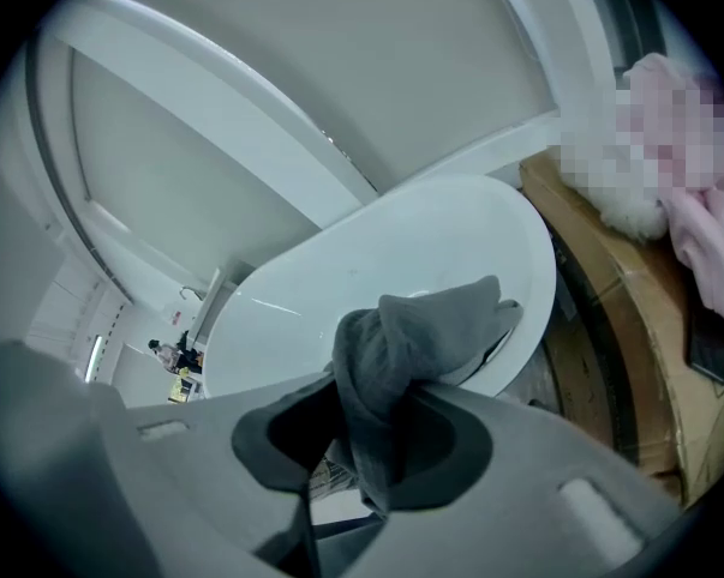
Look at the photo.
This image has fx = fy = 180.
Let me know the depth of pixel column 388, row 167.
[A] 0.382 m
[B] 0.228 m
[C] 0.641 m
C
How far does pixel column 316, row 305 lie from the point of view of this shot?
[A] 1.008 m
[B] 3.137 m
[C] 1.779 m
A
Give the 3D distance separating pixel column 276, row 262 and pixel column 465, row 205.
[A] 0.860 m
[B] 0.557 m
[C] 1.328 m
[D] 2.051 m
A
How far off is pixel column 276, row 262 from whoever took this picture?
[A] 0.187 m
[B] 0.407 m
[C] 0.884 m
C
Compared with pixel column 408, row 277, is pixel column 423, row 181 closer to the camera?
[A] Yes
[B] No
A
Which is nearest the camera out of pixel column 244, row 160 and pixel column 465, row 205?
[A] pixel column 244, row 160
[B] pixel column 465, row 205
B
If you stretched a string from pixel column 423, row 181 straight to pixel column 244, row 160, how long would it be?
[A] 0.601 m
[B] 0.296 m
A
